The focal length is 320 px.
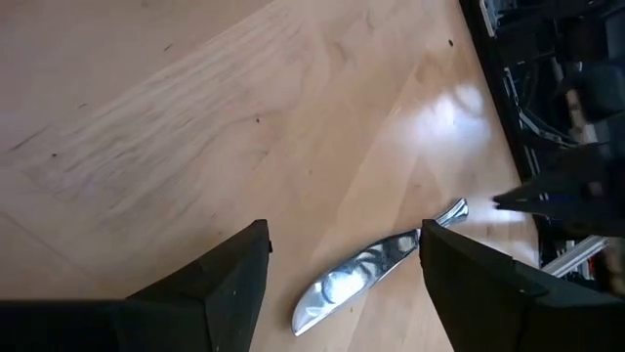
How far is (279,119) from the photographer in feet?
0.45

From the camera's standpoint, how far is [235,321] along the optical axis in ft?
0.24

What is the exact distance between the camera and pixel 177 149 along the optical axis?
3.98 inches

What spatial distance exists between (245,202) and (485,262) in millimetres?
80

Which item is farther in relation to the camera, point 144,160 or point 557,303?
point 144,160

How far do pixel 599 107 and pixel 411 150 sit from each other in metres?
0.16

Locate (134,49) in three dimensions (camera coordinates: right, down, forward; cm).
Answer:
(-5.5, -3.9, 9.5)

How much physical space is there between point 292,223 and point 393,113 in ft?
0.40

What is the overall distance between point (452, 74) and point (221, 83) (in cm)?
29.3

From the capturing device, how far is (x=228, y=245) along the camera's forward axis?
82 mm

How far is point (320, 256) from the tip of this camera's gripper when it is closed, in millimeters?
40

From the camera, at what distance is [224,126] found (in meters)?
0.12

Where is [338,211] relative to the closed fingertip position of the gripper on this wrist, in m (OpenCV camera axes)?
(0.002, -0.003, 0.049)

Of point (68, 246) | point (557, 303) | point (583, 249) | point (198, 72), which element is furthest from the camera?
point (583, 249)

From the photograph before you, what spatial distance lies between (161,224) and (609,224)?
318 mm

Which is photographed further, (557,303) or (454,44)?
(454,44)

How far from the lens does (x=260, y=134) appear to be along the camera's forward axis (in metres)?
0.13

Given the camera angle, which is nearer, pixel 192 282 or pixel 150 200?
pixel 192 282

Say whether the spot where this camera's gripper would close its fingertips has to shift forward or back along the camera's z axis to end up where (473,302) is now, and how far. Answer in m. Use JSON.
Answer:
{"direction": "back", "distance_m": 0.035}

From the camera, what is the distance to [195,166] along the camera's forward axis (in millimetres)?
105

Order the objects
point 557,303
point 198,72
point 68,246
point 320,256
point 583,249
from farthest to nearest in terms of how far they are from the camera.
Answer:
point 583,249 > point 320,256 > point 198,72 > point 68,246 > point 557,303

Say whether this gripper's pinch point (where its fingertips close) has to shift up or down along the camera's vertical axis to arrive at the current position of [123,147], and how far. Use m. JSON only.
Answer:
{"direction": "up", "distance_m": 0.028}

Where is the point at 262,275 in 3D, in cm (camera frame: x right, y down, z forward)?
(-1.5, 2.8, 9.3)

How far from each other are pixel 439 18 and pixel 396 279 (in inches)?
10.93

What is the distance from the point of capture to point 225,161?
114 millimetres

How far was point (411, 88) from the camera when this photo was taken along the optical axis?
24.8 centimetres

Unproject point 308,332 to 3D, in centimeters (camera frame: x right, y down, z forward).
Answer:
(-0.3, 6.5, 13.3)
